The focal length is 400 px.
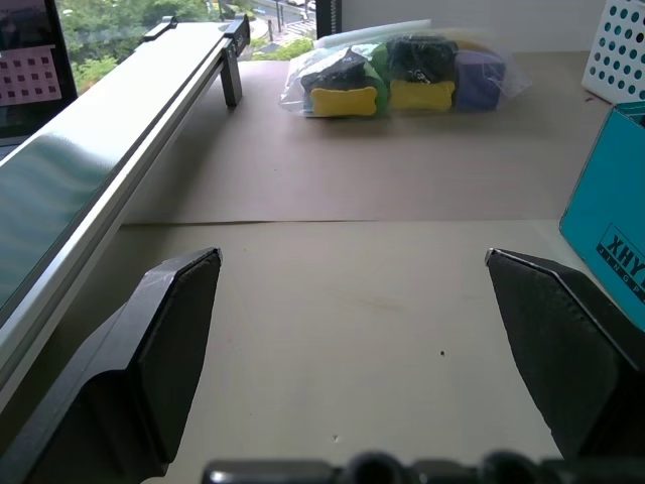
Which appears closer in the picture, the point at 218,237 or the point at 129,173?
the point at 129,173

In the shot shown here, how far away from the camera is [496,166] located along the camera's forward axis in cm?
35.1

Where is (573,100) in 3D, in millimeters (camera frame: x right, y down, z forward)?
(286, -163, 443)

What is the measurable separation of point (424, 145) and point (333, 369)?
0.857ft

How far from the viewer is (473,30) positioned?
0.429 metres

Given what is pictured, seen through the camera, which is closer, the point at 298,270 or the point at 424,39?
the point at 298,270

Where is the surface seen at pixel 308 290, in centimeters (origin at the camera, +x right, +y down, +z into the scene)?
(-0.8, 3.0, 25.1)

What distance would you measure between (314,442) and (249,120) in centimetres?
36.3

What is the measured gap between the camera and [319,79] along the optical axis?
0.415 meters

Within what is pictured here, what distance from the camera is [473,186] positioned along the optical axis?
32.9 cm

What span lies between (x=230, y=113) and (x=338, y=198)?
21.7 cm

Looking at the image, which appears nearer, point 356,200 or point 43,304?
point 43,304

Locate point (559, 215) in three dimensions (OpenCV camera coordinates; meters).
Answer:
(0.178, -0.021, 0.293)

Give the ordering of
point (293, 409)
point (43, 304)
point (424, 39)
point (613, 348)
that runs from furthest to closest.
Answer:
point (424, 39)
point (293, 409)
point (43, 304)
point (613, 348)

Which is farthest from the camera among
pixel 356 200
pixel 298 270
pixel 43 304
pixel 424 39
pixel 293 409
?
pixel 424 39

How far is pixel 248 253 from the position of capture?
0.921 ft

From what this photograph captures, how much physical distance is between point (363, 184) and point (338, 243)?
3.16 inches

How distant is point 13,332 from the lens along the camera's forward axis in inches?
5.77

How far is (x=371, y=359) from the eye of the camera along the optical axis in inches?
8.32

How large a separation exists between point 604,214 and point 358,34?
1.090ft

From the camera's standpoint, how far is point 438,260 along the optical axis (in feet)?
0.872

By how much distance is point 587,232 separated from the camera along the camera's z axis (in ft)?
0.819

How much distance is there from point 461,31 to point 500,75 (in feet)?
0.234
